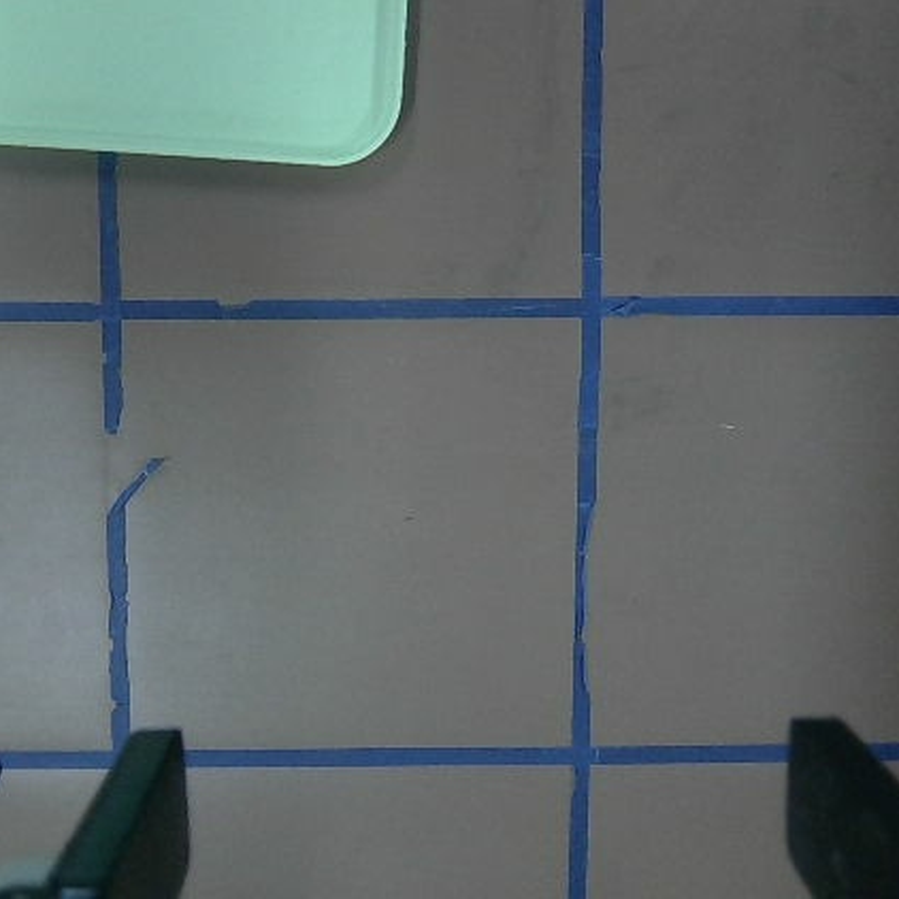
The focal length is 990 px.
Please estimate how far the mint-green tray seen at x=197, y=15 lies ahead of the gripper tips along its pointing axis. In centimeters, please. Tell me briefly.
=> 33.5 centimeters ahead.
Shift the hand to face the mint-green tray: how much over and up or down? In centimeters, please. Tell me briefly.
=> Shift it 11.5 centimeters to the left and 20.3 centimeters up.
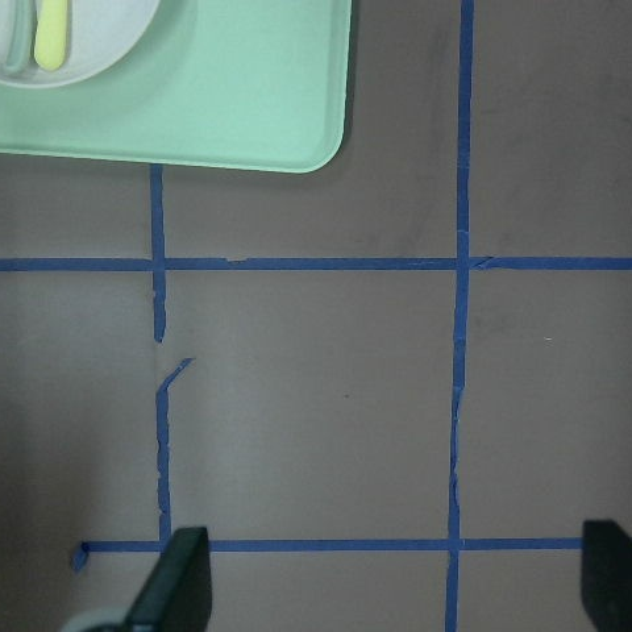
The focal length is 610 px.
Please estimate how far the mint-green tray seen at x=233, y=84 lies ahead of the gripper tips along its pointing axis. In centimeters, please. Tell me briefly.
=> 32.2 centimeters ahead.
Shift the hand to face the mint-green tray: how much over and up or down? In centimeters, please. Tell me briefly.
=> Shift it 10.0 centimeters to the left and 20.1 centimeters up.
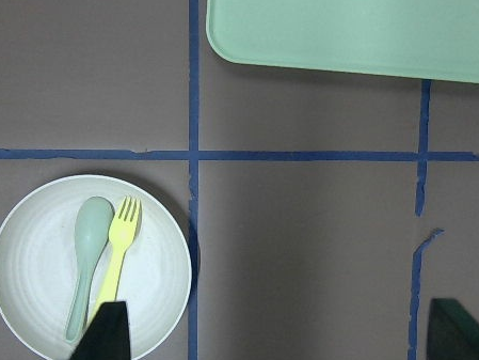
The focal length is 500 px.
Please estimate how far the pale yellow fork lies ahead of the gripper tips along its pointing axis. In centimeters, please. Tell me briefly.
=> 32.5 centimeters ahead.
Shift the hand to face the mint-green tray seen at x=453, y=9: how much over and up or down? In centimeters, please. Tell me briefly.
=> Shift it 19.1 centimeters to the right and 14.7 centimeters up.
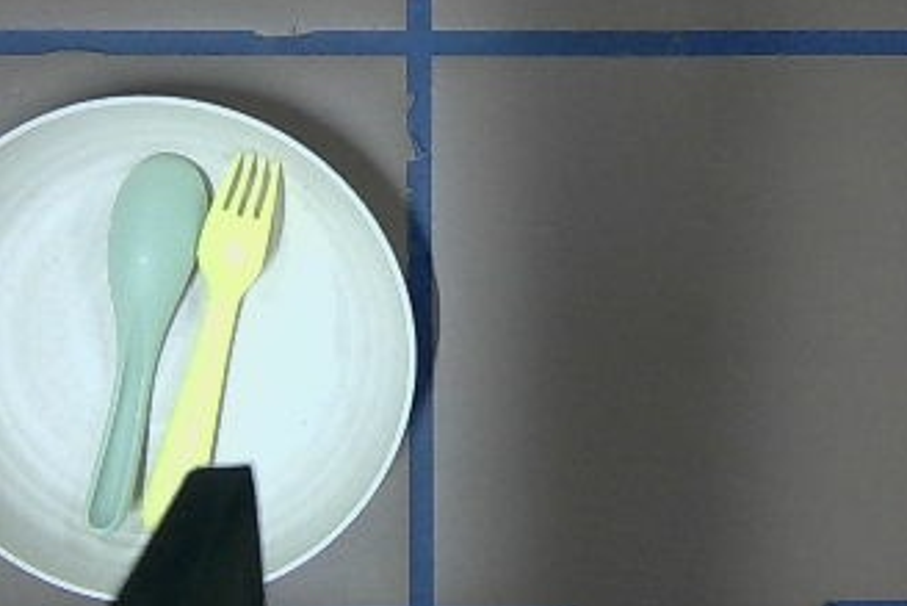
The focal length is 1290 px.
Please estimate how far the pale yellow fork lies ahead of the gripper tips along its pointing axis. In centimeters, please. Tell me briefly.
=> 32.3 centimeters ahead.
